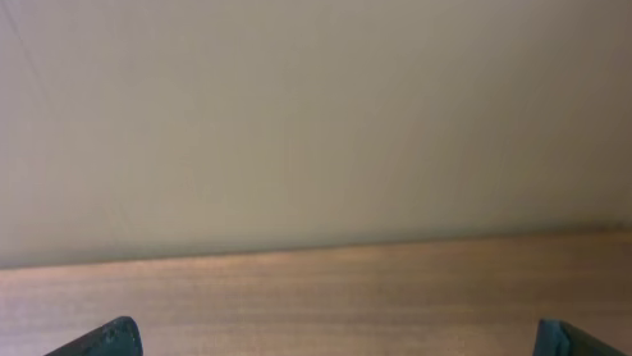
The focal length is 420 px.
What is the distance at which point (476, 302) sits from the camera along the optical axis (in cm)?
50.1

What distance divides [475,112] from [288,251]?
29.8 cm

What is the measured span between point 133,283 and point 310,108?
31.6cm

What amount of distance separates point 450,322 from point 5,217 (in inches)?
21.49

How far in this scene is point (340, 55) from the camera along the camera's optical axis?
1.321 ft

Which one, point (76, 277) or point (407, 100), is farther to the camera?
point (76, 277)

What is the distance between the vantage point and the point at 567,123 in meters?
0.47

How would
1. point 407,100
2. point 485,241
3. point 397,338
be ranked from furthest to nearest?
point 485,241 → point 397,338 → point 407,100

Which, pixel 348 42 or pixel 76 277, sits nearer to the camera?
pixel 348 42

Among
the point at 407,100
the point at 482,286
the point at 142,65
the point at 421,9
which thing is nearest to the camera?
the point at 421,9

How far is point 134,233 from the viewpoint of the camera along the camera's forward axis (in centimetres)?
54.8

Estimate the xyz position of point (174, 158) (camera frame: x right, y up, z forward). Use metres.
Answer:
(-0.156, 0.022, 0.473)

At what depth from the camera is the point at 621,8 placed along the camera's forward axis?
0.38 metres

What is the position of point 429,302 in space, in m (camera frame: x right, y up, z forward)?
(0.141, -0.155, 0.503)

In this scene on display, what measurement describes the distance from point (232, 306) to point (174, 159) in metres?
0.19

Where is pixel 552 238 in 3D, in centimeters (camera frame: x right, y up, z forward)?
(34.3, -8.8, 57.7)

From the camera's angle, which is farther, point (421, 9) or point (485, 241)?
point (485, 241)

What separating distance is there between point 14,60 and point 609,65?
58.5cm

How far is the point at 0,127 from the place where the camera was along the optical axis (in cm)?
43.5

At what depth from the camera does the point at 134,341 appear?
9.5cm

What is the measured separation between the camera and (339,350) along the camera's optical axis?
1.510 ft

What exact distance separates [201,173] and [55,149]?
0.15 m

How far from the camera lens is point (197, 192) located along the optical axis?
50.9 centimetres
